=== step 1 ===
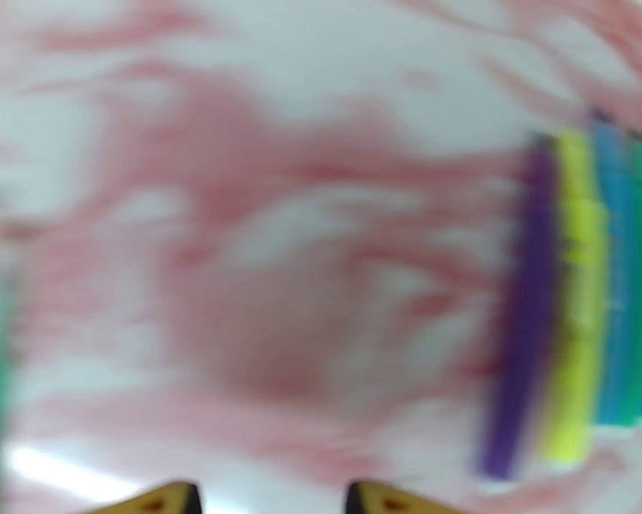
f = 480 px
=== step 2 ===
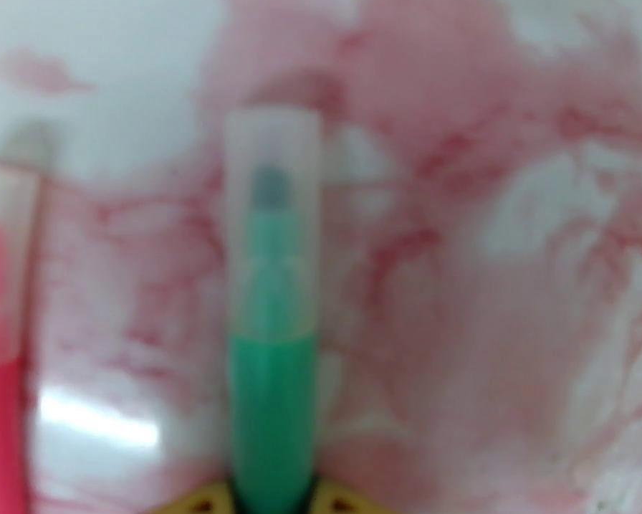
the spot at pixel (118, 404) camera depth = 86 millimeters
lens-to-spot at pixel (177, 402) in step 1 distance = 137 millimeters
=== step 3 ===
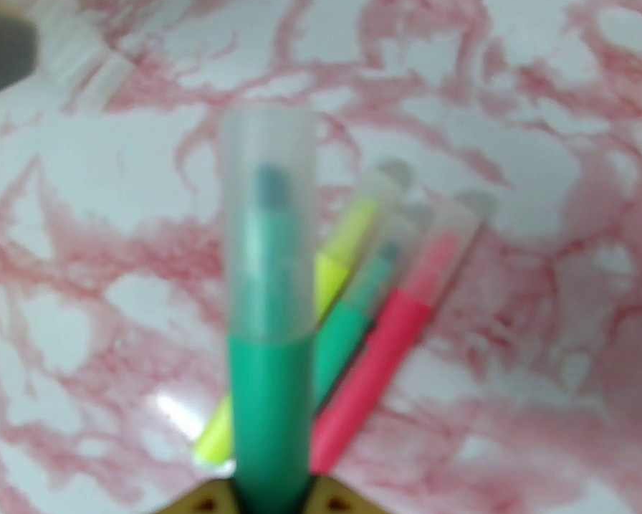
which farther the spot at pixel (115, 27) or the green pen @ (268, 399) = the spot at pixel (115, 27)
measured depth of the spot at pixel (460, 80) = 173 millimeters
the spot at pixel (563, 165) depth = 158 millimeters
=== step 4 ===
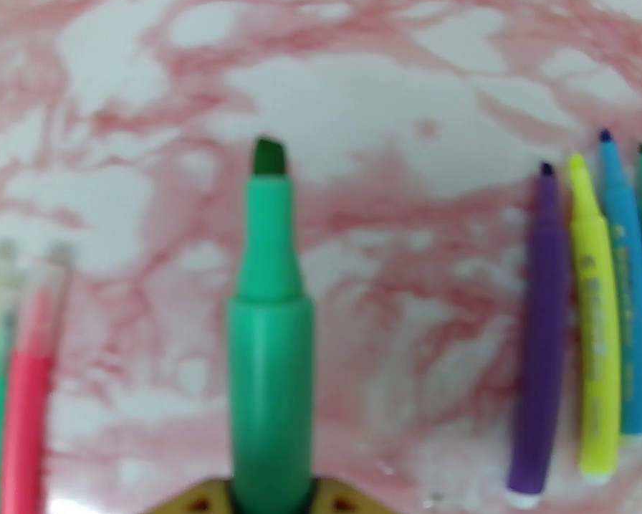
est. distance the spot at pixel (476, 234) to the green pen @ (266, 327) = 113 millimeters
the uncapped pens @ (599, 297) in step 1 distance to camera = 142 millimeters
